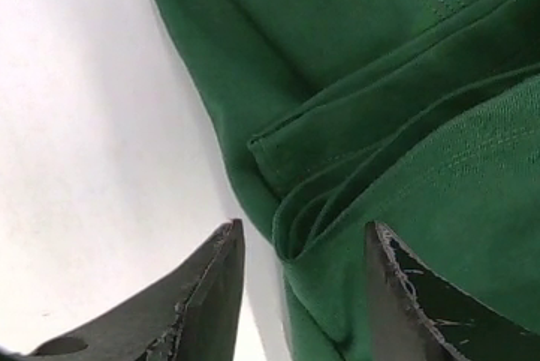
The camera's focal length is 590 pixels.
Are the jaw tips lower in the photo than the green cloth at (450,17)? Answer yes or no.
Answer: Yes
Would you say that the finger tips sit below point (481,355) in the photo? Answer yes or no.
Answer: No
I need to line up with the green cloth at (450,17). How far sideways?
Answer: 4.3 cm right
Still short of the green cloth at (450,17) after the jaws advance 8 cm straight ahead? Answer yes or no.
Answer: No
